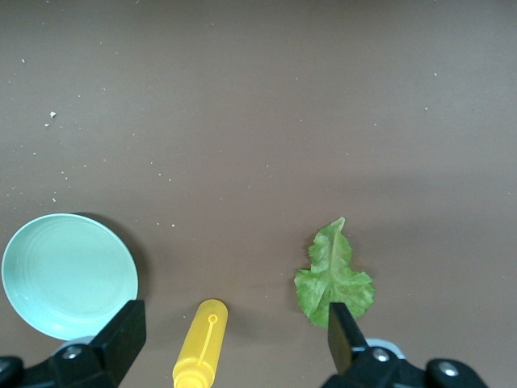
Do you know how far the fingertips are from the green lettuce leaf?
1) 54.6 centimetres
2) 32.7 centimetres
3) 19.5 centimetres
2
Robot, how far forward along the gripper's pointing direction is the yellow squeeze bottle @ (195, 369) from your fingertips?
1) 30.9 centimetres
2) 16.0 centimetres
2
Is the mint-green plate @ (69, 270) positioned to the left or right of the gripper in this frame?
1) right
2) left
2
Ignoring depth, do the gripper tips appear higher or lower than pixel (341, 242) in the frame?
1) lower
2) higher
1
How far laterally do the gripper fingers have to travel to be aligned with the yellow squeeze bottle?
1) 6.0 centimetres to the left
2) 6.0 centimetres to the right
1
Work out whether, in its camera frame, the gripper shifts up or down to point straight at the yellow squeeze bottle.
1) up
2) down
2
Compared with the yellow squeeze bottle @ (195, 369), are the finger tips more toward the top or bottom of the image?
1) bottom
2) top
2
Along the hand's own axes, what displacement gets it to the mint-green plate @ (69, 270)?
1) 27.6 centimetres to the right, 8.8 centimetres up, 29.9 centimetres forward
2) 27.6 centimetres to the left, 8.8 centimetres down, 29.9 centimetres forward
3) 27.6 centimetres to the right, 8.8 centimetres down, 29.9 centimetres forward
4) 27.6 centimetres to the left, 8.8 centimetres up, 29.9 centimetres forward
2
